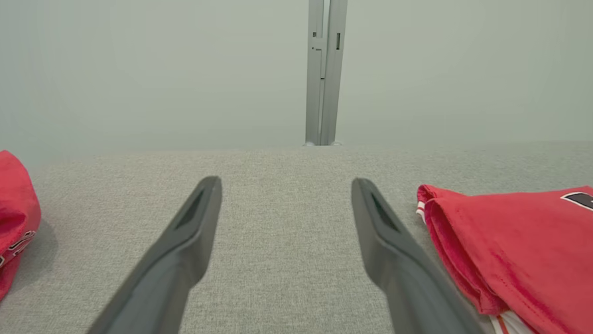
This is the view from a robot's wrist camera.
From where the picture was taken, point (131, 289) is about 0.063 meters away.
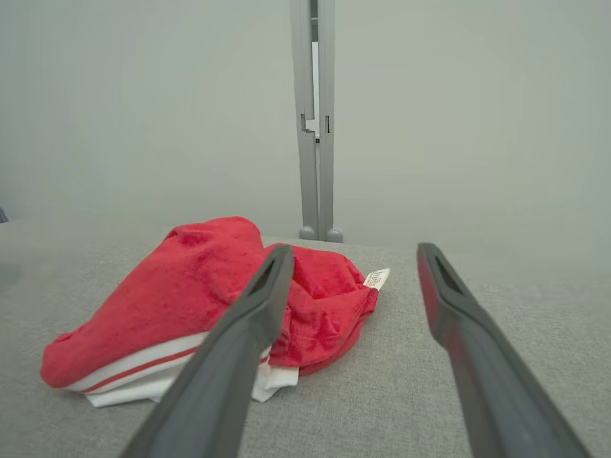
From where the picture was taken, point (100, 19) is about 0.708 meters away.
